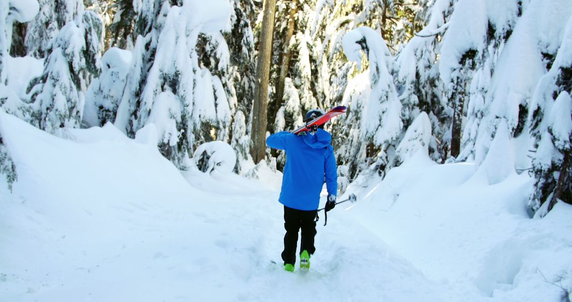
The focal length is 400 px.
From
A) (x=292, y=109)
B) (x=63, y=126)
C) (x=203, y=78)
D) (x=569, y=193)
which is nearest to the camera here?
(x=569, y=193)

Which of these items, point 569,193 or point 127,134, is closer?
point 569,193

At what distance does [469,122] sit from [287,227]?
6.80 meters

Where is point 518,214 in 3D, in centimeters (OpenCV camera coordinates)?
(249, 69, 430)

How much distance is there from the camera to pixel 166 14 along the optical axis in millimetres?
9102

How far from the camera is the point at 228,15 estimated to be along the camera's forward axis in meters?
9.10

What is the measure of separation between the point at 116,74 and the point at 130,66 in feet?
1.45

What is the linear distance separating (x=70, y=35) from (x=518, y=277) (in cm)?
712

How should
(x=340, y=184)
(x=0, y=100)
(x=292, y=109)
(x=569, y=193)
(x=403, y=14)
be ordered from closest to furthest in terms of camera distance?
(x=569, y=193) → (x=0, y=100) → (x=340, y=184) → (x=403, y=14) → (x=292, y=109)

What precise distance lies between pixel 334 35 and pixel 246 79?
6.22 meters

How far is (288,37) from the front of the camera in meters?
19.4

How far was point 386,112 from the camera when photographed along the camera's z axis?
10.7m

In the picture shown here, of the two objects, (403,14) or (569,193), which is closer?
(569,193)

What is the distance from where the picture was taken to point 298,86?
19.8 meters

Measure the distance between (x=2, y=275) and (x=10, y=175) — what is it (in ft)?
2.99

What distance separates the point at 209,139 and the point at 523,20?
9565 millimetres

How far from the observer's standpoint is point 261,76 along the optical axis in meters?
14.7

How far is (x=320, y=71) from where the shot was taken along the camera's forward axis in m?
20.4

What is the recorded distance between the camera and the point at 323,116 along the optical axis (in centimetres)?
423

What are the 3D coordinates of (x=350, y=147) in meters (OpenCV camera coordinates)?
(2.17, -0.13, 13.41)

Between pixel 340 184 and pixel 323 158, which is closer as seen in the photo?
pixel 323 158

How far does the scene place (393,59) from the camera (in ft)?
40.2

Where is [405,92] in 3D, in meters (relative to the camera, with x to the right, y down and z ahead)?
(3.24, -1.59, 10.86)
